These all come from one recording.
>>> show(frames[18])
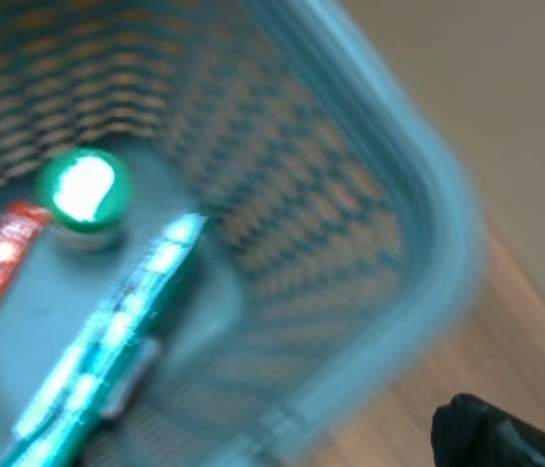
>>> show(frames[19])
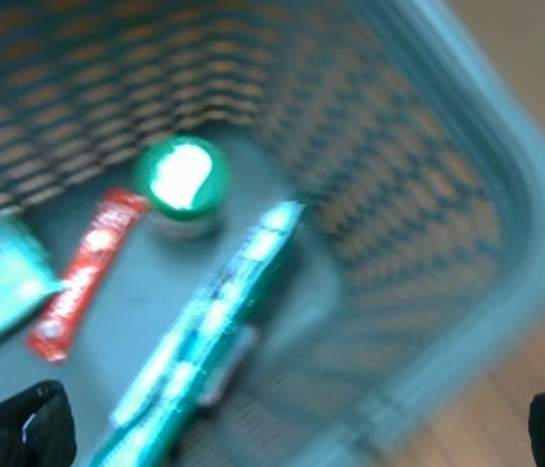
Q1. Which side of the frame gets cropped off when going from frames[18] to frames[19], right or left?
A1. right

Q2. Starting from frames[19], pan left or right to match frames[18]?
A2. right

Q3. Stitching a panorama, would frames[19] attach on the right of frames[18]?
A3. no

